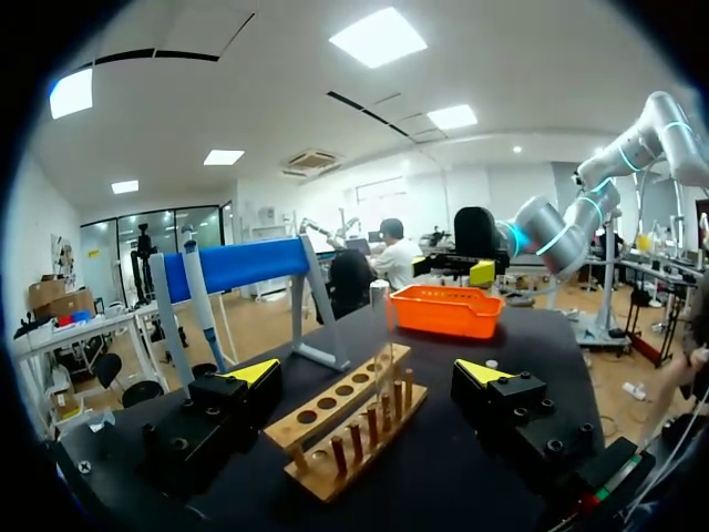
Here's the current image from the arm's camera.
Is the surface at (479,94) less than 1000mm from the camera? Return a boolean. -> False
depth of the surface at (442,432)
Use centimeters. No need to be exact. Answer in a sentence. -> The depth of the surface at (442,432) is 25cm.
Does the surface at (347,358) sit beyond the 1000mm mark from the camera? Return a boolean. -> False
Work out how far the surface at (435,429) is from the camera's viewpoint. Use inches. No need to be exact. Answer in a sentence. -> The surface at (435,429) lies at roughly 10in from the camera.
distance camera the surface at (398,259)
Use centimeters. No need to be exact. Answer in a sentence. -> The distance between the lens and the surface at (398,259) is 193cm.
